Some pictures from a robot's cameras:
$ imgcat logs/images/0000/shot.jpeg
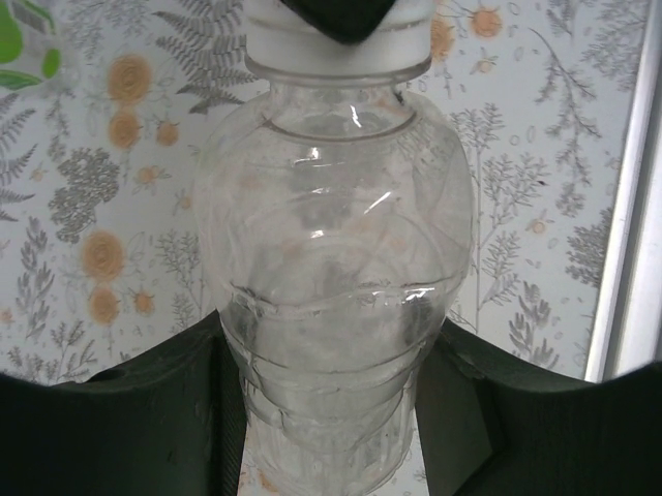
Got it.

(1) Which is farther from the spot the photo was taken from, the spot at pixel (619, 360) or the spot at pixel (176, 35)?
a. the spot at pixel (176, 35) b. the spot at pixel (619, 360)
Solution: a
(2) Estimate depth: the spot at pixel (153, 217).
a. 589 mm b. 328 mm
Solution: b
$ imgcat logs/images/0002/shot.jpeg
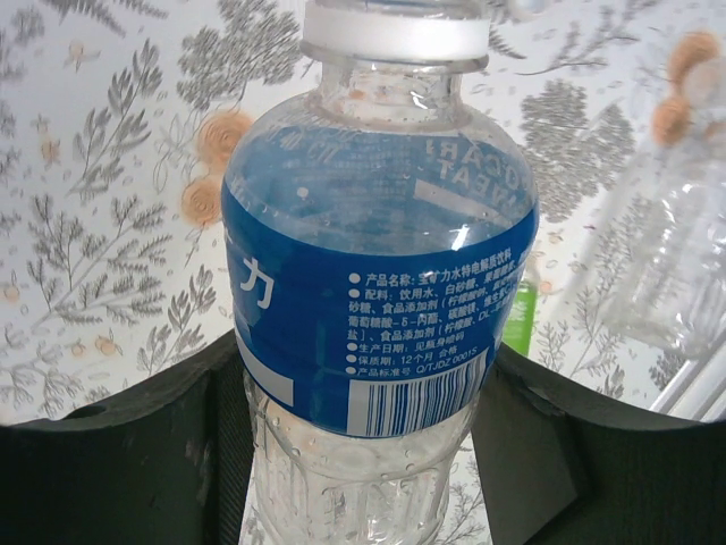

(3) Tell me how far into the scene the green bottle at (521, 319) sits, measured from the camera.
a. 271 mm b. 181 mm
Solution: a
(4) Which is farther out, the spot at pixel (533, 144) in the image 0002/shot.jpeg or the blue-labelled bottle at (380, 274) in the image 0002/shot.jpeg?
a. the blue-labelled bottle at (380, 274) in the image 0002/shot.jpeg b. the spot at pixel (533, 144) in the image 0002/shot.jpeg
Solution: b
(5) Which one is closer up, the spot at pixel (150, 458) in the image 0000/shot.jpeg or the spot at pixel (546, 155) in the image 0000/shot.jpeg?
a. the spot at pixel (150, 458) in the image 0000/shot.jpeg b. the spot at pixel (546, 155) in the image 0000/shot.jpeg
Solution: a
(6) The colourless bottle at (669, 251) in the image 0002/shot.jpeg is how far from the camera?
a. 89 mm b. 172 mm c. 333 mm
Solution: c
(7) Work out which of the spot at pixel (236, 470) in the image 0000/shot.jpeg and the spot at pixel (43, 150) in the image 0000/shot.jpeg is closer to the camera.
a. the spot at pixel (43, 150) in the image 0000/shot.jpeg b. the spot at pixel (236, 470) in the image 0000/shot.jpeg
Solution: b
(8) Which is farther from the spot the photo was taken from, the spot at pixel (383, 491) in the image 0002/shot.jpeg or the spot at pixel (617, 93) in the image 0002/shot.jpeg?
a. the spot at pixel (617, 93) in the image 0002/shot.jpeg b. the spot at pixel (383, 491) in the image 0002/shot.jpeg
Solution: a
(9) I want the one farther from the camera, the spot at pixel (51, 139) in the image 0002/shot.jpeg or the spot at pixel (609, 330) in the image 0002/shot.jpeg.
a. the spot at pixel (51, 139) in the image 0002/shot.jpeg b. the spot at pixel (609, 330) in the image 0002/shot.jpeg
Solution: b
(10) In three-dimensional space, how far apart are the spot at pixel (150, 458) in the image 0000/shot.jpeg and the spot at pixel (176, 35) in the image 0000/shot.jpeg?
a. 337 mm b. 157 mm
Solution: a
